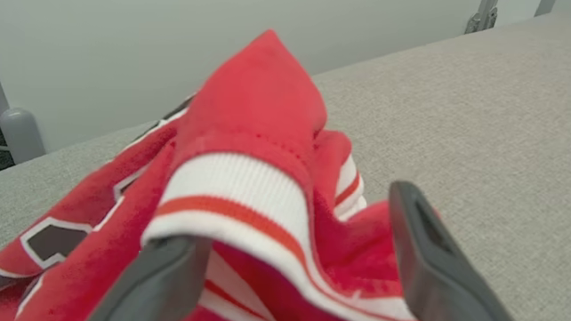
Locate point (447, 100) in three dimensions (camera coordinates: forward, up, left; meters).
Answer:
(0.400, 0.056, -0.151)

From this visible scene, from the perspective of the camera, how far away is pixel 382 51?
952mm

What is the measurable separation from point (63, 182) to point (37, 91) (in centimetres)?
33.1

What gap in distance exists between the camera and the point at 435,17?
3.265 feet

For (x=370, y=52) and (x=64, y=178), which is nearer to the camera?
(x=64, y=178)

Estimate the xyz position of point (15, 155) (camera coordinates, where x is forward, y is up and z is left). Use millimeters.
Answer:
(599, 7, 366)

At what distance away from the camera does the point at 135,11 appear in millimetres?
593

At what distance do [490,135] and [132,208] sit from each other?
0.32m

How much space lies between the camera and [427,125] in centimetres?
36.5

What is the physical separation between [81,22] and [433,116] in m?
0.45

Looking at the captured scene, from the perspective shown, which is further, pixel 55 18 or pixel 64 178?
pixel 55 18

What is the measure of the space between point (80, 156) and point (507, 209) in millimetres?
317

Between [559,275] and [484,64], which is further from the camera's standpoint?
[484,64]

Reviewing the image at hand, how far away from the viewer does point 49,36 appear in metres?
0.55

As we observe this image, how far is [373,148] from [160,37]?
1.387 feet

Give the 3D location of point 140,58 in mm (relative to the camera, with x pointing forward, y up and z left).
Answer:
(636, 147, 209)

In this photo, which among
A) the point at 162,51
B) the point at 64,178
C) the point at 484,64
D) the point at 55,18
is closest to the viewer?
the point at 64,178

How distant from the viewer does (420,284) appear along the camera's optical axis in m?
0.08

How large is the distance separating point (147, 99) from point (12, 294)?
543 millimetres

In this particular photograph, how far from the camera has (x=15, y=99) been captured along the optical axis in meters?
0.56

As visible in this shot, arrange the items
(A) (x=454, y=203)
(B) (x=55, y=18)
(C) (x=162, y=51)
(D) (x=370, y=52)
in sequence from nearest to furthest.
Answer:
(A) (x=454, y=203), (B) (x=55, y=18), (C) (x=162, y=51), (D) (x=370, y=52)

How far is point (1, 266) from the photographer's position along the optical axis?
0.16m

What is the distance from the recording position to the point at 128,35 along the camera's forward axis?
23.84 inches
